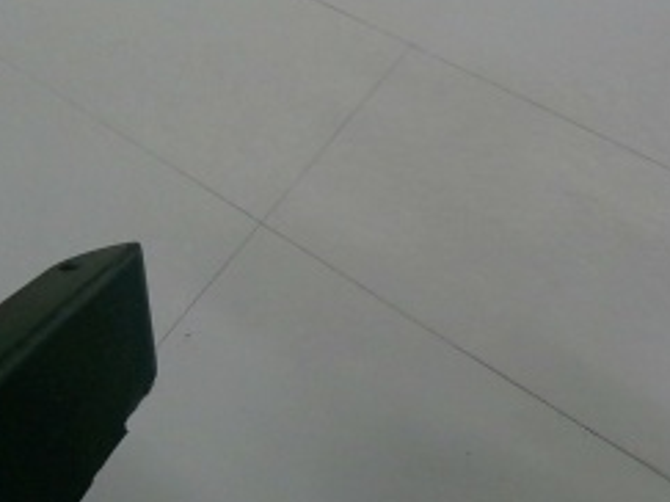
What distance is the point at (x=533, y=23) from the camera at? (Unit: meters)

around 0.228 m

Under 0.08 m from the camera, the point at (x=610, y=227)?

no

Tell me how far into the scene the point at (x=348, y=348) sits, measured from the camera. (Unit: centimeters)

around 18.6 cm

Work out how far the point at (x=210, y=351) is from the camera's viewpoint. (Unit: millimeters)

around 191 mm

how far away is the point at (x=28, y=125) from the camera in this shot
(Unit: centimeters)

around 23.7 cm

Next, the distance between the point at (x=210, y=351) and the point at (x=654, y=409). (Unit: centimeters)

around 13.3 cm

